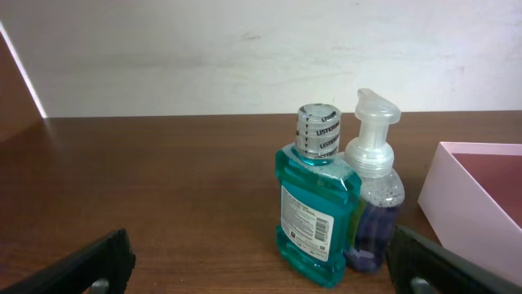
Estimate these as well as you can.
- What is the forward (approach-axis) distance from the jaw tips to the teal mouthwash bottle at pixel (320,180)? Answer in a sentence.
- The gripper's remaining advance to be level with the teal mouthwash bottle at pixel (320,180) is 0.096 m.
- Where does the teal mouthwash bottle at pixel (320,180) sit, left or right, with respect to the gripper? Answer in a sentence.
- The side of the gripper that the teal mouthwash bottle at pixel (320,180) is on is the right.
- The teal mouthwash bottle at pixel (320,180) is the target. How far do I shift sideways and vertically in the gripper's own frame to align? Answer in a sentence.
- The in-plane displacement from the gripper axis to the teal mouthwash bottle at pixel (320,180) amounts to 0.044 m to the right and 0.037 m down.
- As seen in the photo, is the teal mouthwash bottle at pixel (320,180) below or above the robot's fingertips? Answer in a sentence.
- In the photo, the teal mouthwash bottle at pixel (320,180) is above the robot's fingertips.
